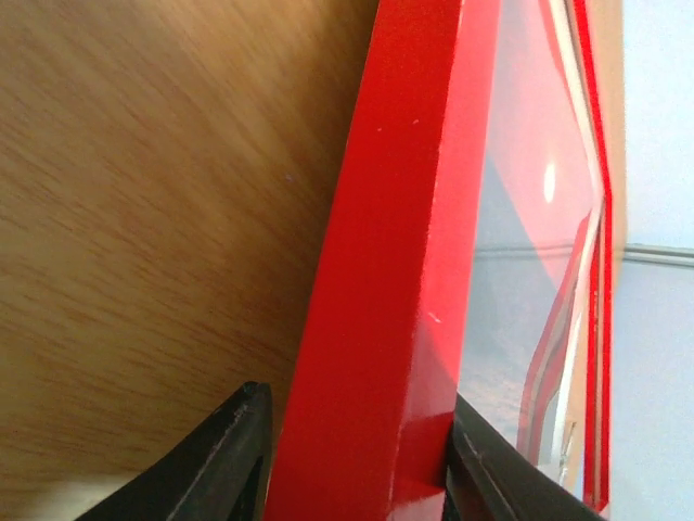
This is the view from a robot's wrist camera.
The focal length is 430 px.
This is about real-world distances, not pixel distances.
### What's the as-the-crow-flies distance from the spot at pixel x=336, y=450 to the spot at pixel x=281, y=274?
Somewhere around 5.9cm.

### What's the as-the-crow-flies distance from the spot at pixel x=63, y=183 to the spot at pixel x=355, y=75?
Somewhere around 9.0cm.

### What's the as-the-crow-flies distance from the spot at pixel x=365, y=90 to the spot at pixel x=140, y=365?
Somewhere around 7.7cm.

